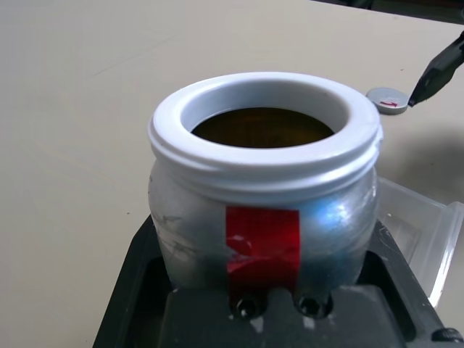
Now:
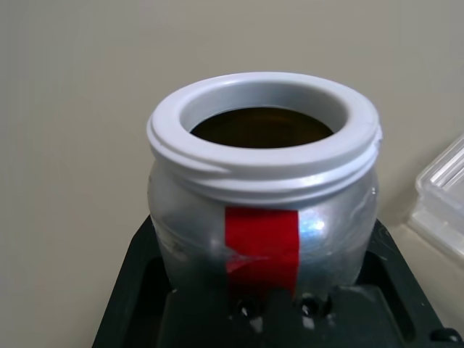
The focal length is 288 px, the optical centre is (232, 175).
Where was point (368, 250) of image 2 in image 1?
on the gripper
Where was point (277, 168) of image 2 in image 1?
moved
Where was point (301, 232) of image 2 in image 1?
moved
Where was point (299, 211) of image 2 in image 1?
moved
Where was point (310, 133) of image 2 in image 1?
on the gripper
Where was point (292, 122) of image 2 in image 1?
on the gripper
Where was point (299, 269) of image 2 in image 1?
on the gripper
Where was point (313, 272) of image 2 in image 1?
on the gripper
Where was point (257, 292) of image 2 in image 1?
on the gripper
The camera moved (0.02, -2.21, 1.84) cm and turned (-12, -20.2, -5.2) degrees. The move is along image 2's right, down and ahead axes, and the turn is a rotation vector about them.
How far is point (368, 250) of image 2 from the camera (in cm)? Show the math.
Match in image 1: it moves with the camera, so can't triangulate
Depth by eye ~ 7.8 cm
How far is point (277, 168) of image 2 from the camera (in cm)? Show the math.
Match in image 1: it moved, so can't triangulate
Depth by eye ~ 6.0 cm
